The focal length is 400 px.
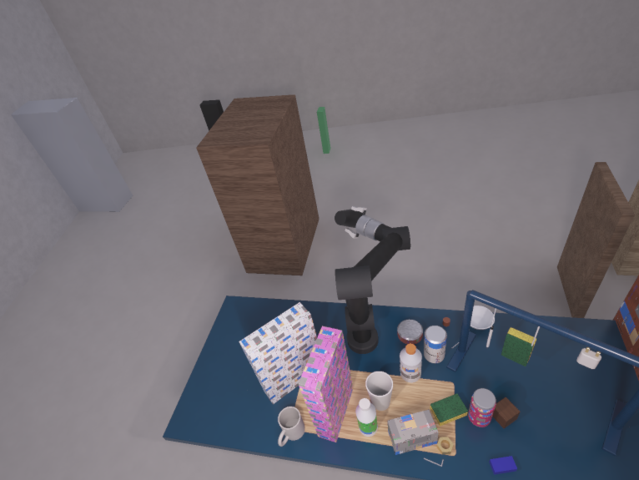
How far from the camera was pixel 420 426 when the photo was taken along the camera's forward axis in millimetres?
1083

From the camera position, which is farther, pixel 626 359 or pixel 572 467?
pixel 572 467

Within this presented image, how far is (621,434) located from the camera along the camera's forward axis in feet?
3.509

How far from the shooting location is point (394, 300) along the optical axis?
2464mm

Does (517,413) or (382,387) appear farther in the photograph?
(382,387)

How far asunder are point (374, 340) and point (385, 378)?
183 millimetres

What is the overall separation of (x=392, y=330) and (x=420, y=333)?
0.103 meters

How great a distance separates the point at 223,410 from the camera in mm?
1286

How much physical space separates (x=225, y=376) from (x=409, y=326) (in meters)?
0.650

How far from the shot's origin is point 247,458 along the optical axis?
1.911 m

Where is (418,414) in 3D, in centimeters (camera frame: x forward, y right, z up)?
(110.7, 27.3, -48.2)

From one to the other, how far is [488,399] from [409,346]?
0.247 metres

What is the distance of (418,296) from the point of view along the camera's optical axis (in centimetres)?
246.1

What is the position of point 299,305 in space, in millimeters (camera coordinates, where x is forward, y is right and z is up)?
(1179, -57, -194)

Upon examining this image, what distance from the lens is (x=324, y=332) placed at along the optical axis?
41.83 inches

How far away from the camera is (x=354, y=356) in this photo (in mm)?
1360

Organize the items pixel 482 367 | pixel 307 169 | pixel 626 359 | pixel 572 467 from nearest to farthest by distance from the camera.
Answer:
pixel 626 359, pixel 572 467, pixel 482 367, pixel 307 169
